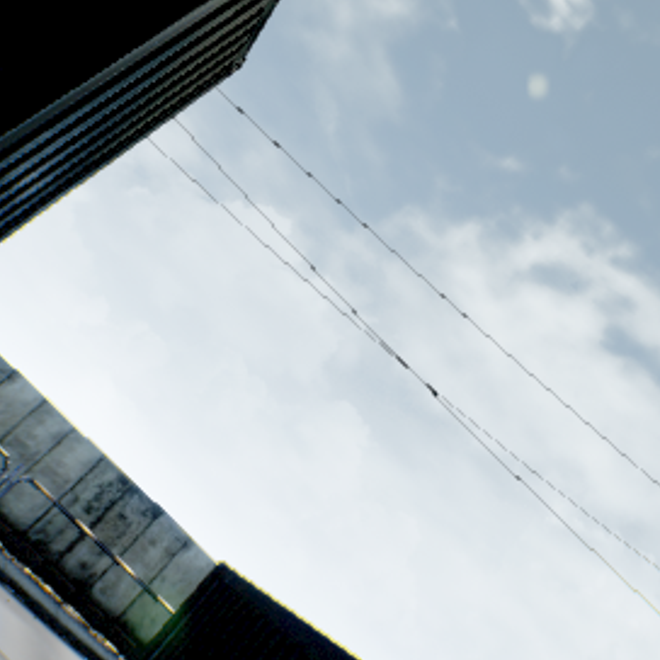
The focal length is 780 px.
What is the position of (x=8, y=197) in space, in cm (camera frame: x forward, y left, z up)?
(570, 218, 99)

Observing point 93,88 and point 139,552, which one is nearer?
point 93,88

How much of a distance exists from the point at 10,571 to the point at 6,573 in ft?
2.01

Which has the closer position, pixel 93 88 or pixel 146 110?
pixel 93 88

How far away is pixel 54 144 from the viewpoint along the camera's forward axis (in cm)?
520

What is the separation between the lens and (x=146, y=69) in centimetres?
512

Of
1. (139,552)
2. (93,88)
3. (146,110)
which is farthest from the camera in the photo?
(139,552)

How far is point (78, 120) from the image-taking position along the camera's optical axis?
204 inches

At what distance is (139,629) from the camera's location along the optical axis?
26.0m

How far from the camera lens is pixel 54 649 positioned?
798 inches

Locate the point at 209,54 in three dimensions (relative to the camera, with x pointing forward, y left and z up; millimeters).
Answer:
(6037, 936, 2208)

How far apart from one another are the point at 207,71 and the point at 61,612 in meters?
20.5

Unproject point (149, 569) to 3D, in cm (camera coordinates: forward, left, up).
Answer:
(2616, 518, -677)

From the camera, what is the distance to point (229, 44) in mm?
6295

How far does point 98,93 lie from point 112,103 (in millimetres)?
429

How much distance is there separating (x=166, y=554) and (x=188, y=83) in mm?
21864

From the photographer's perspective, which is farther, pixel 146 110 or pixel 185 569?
pixel 185 569

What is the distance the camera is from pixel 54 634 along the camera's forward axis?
71.5 ft

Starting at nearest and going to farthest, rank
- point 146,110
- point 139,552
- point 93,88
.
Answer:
point 93,88, point 146,110, point 139,552

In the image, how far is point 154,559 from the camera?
86.1ft

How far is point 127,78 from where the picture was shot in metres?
5.00

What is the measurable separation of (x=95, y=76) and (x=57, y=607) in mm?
21941

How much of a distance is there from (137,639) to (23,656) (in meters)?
9.14
